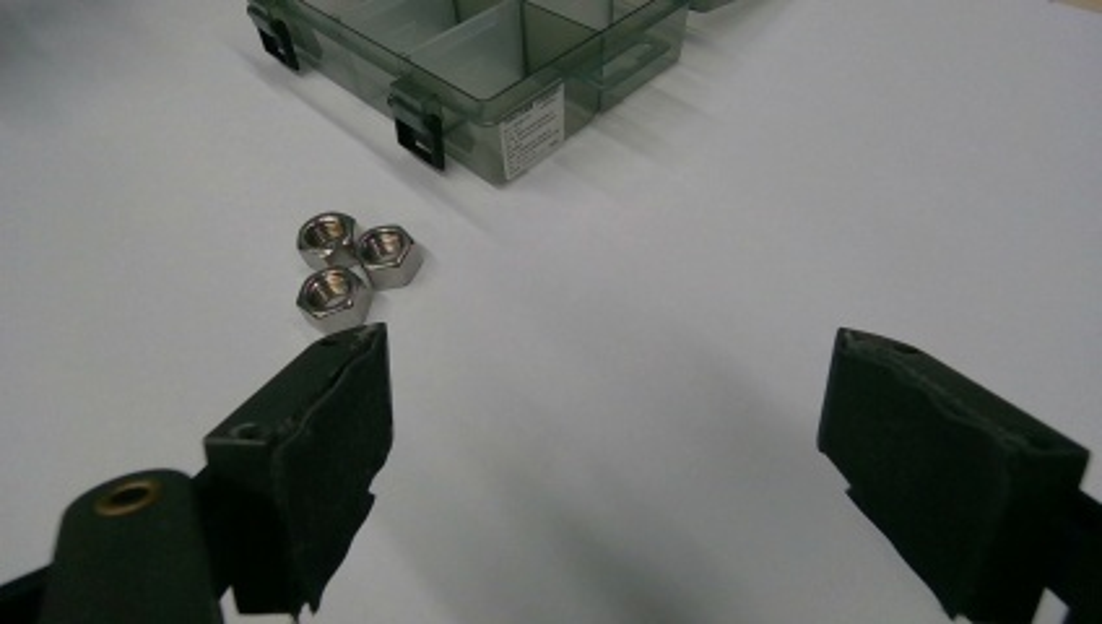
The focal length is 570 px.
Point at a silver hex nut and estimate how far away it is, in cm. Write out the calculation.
Position in the image: (388, 250)
Edge pixels: (363, 268), (416, 245)
Size in pixels = sqrt((416 - 363)^2 + (268 - 245)^2) = 58 px
Actual size: about 2.0 cm
Distance = focal length * actual size / size in pixels = 570 * 2.0 / 58 = 19.7 cm
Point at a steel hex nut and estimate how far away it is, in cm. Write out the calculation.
Position in the image: (333, 292)
Edge pixels: (297, 300), (370, 300)
Size in pixels = 370 - 297 = 73 px
Actual size: about 2.4 cm
Distance = focal length * actual size / size in pixels = 570 * 2.4 / 73 = 18.7 cm
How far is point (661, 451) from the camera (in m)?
0.17
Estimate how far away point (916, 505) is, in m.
0.08
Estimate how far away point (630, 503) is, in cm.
15.8
